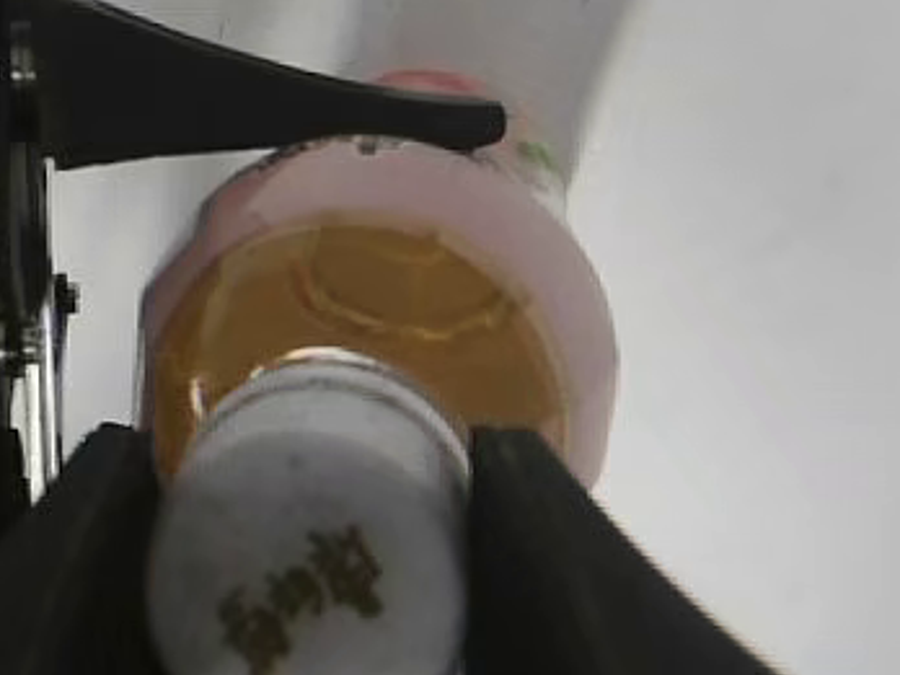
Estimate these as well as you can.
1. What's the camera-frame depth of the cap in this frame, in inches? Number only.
4.3
